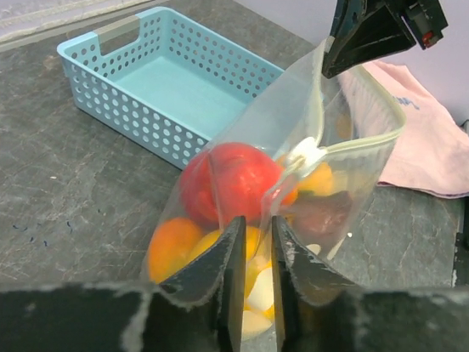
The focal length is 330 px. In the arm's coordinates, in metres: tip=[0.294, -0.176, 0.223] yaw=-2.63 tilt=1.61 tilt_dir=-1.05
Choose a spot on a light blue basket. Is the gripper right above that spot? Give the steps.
Light blue basket: pixel (169, 89)
Spot straight below the gripper: (203, 349)
Error right in the image: about -0.097 m
Error up in the image: about 0.368 m
Image right, in the arm's axes = (cos(yaw), sin(yaw)) = (cos(-2.63), sin(-2.63)) = (-0.872, -0.490)
Image up, in the arm's axes = (-sin(yaw), cos(yaw)) = (0.490, -0.872)
Move = error right * image right + error up * image up = -0.097 * (-0.872, -0.490) + 0.368 * (0.490, -0.872) = (0.265, -0.273) m
Target = tip + move = (0.294, -0.176) + (0.265, -0.273) = (0.559, -0.449) m
Distance to move = sqrt(0.265^2 + (-0.273)^2) = 0.380 m
Lined up (within 0.02 m)? 0.380 >= 0.02, so no
